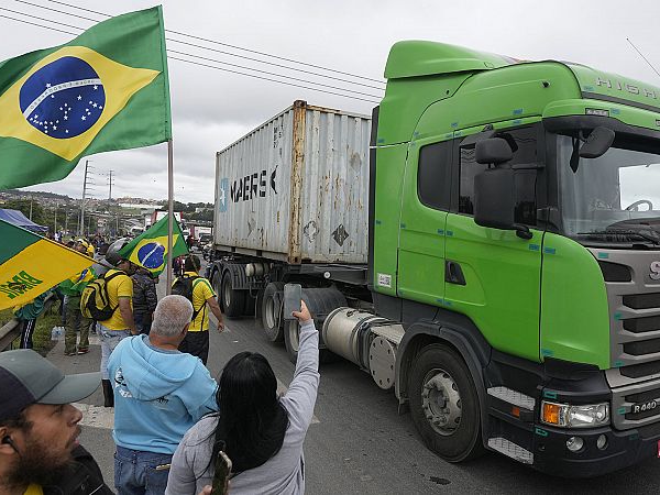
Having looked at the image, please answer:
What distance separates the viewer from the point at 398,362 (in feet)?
14.6

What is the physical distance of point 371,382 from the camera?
20.3ft

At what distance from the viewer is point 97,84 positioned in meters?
3.40

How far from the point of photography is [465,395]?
3.80m

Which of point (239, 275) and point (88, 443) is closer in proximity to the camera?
point (88, 443)

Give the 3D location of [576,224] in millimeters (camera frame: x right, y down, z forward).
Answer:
(1583, -145, 3221)

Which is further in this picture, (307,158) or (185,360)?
(307,158)

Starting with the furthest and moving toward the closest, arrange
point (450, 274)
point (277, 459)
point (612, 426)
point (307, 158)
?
point (307, 158)
point (450, 274)
point (612, 426)
point (277, 459)

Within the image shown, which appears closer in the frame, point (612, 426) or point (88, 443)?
point (612, 426)

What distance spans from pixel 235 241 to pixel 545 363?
7609mm

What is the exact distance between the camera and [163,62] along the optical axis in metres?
3.57

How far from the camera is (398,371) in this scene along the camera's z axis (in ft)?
14.6

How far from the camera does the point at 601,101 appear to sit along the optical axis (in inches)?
129

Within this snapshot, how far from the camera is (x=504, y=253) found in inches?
139

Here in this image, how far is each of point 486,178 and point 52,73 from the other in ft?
10.2

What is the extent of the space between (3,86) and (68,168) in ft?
2.34

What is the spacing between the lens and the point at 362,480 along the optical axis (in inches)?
148

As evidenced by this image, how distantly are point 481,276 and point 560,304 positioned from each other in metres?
0.64

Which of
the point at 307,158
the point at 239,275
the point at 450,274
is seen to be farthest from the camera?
the point at 239,275

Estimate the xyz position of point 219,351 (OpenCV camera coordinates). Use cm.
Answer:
(-180, 168, 760)

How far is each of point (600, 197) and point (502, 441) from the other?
1.81m

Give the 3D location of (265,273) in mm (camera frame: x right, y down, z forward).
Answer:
(-1256, 502, 9169)

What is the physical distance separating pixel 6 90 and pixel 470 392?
13.1 ft
